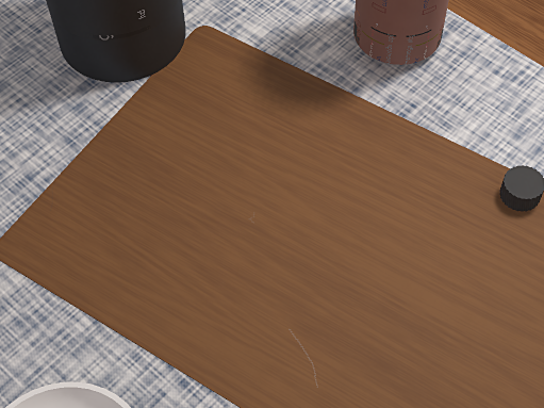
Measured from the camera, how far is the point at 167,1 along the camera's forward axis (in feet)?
2.033

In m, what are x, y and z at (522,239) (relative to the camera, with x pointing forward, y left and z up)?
(0.577, -0.150, -0.021)

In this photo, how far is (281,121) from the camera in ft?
2.067

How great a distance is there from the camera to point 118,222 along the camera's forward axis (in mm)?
589

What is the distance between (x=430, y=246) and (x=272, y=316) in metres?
0.105

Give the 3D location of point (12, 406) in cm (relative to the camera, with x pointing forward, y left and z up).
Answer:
(50.5, 13.6, -10.6)

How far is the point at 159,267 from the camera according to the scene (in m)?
0.571

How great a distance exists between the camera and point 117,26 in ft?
1.994

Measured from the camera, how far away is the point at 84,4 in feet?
1.945

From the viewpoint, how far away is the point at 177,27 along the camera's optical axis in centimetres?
64.7

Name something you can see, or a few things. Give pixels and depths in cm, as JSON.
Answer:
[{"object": "cap", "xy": [522, 188], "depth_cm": 58.1}]

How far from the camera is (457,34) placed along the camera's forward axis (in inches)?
26.43
